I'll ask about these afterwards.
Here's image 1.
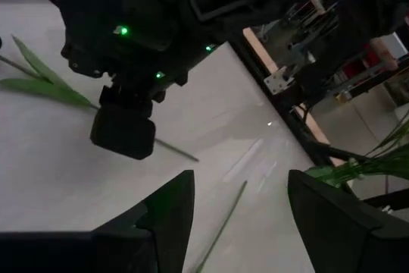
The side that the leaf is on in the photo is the left.
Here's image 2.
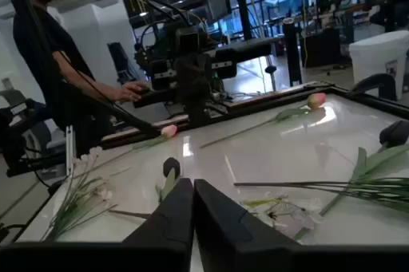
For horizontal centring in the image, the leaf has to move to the left.
